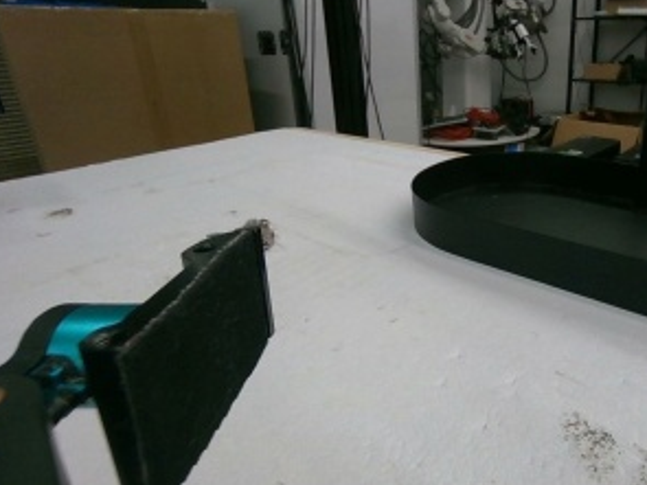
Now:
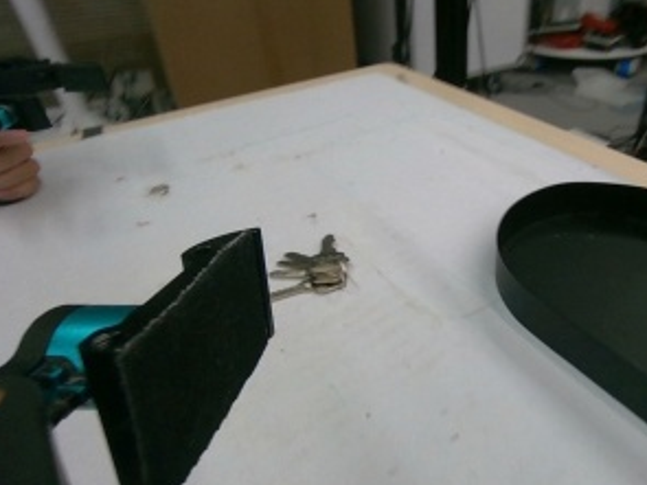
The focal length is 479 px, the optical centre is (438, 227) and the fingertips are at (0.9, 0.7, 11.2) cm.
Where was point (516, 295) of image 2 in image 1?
[440, 224]
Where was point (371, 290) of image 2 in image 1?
[298, 248]
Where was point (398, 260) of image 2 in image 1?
[321, 228]
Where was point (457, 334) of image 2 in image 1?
[385, 262]
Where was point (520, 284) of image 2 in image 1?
[446, 211]
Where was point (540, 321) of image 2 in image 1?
[462, 238]
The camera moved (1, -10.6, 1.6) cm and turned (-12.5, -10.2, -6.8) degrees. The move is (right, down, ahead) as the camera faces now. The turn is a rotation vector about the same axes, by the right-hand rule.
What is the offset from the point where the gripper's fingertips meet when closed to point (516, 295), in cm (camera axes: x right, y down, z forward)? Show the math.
Same point in image 1: (440, 224)
Lens distortion: small
Corrected for the turn = (440, 224) rotated by (12.5, 10.2, 6.8) degrees = (534, 122)
Parallax in y = 122 - 295 = -173 px
Pixels from centre = 122 - 227 = -105 px
Depth = (focal length * move down - pixels from centre * move ahead) / parallax = (479 * (-10.6) - (-105) * 1.6) / (-173) = (-5077.4 - (-168)) / (-173) = -4909.4 / (-173) = 28.4 cm
Right of the camera = (x - centre x) * depth / focal length = (516 - 438) * 28.4 / 479 = 4.6 cm
Down from the camera = (y - centre y) * depth / focal length = (295 - 227) * 28.4 / 479 = 4.0 cm
From the fingertips = (right, down, depth) - fingertips = (4.6, 4.0, 28.4) - (0.9, 0.7, 11.2) = (3.7, 3.3, 17.2) cm
Between the fingers? no
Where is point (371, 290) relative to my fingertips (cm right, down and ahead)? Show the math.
Same point in image 1: (298, 248)
Lens distortion: small
Corrected for the turn = (298, 248) rotated by (12.5, 10.2, 6.8) degrees = (390, 132)
Parallax in y = 132 - 290 = -158 px
Pixels from centre = 132 - 227 = -95 px
Depth = (focal length * move down - pixels from centre * move ahead) / parallax = (479 * (-10.6) - (-95) * 1.6) / (-158) = (-5077.4 - (-152)) / (-158) = -4925.4 / (-158) = 31.2 cm
Right of the camera = (x - centre x) * depth / focal length = (371 - 438) * 31.2 / 479 = -4.4 cm
Down from the camera = (y - centre y) * depth / focal length = (290 - 227) * 31.2 / 479 = 4.1 cm
From the fingertips = (right, down, depth) - fingertips = (-4.4, 4.1, 31.2) - (0.9, 0.7, 11.2) = (-5.3, 3.4, 20.0) cm
Between the fingers? no
